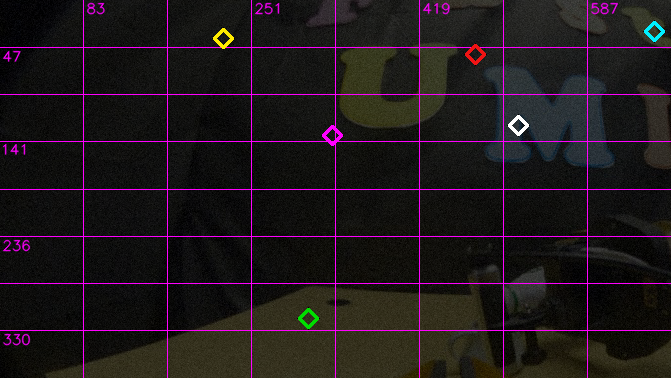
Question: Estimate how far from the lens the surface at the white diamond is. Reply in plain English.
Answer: Looking through the camera, the surface at the white diamond is about 73.8 cm away.

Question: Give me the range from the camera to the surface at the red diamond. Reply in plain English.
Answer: The surface at the red diamond appears at a camera distance of 82.1 cm.

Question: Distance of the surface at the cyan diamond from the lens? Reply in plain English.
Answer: The z-distance from the camera to the surface at the cyan diamond is 60.0 cm.

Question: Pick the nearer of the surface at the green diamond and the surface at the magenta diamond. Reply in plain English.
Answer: Of the surface at the green diamond and the surface at the magenta diamond, the shallower in depth is the surface at the green diamond.

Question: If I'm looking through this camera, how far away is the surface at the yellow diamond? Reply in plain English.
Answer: The z-distance from the camera to the surface at the yellow diamond is 104.8 cm.

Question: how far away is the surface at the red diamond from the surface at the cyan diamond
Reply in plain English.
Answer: The real-world distance between the surface at the cyan diamond and the surface at the red diamond is approximately 82.0 cm.

